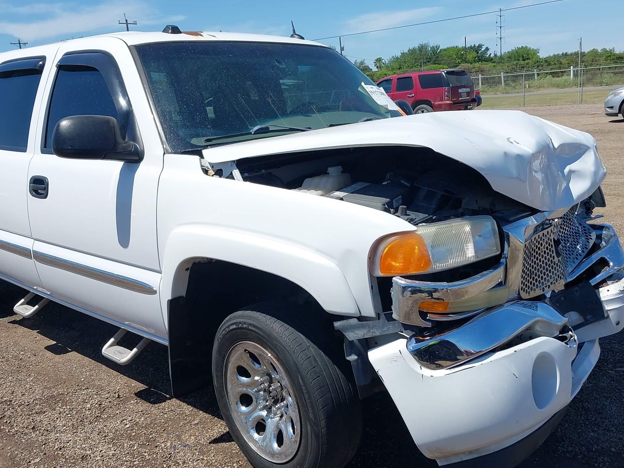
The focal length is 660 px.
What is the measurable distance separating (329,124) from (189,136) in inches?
34.0

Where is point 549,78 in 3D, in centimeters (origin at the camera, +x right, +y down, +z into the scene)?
(1600, -1044, 4501)

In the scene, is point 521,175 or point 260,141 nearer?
point 521,175

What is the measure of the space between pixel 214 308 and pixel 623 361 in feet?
8.29

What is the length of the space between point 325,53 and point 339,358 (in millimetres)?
2552

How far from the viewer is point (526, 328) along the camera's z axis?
8.16 feet

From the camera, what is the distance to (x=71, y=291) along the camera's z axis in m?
4.05

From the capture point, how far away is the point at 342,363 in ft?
9.00

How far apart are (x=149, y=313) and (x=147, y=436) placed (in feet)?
2.30

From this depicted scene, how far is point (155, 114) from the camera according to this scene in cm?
340

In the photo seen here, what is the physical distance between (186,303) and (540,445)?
1781 millimetres

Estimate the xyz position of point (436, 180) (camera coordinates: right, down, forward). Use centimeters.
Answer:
(53, -23, 282)

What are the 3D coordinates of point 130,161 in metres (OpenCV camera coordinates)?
(-0.94, -0.37, 3.41)

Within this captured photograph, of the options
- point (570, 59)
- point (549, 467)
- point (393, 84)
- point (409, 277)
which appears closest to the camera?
point (409, 277)

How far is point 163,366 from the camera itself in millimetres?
4534

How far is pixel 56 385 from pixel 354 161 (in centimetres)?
254

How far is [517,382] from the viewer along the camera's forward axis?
92.2 inches

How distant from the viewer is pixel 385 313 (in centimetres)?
251

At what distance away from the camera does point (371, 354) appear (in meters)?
2.47

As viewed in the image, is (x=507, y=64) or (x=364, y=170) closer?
(x=364, y=170)

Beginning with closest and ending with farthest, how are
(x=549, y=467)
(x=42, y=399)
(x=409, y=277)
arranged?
1. (x=409, y=277)
2. (x=549, y=467)
3. (x=42, y=399)

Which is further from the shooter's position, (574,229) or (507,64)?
(507,64)

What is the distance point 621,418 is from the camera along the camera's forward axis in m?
3.41
